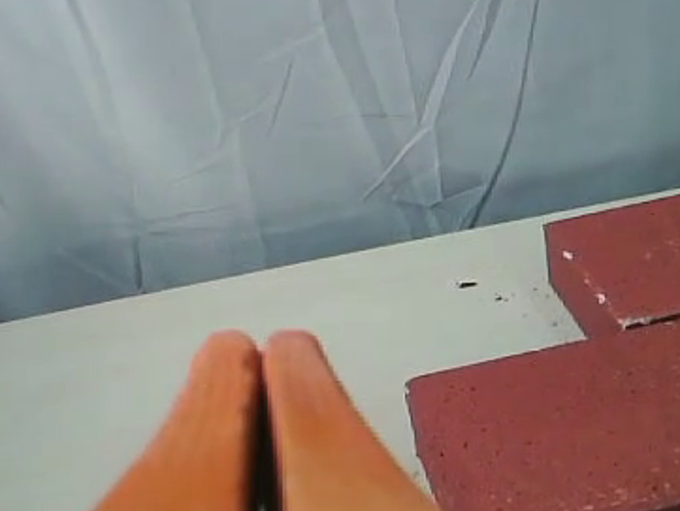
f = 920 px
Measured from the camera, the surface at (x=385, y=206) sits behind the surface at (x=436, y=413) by 29.5 cm.
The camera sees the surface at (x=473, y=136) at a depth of 79.9 cm.
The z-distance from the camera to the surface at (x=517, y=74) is 77.7 cm.
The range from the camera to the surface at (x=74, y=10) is 68.0 cm.
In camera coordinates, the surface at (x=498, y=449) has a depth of 49.5 cm.
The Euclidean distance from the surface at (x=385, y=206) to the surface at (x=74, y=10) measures 31.2 cm.
